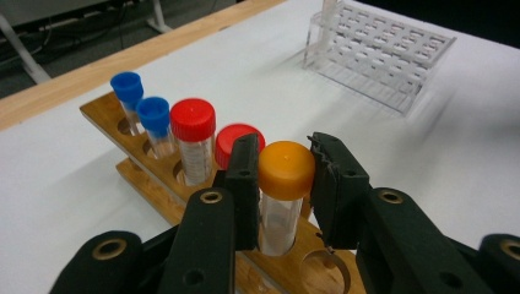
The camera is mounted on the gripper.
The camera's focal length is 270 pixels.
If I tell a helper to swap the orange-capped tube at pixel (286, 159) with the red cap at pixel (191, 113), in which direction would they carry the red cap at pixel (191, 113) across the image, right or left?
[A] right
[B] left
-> A
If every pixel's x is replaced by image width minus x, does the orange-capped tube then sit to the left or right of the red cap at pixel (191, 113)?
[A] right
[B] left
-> B
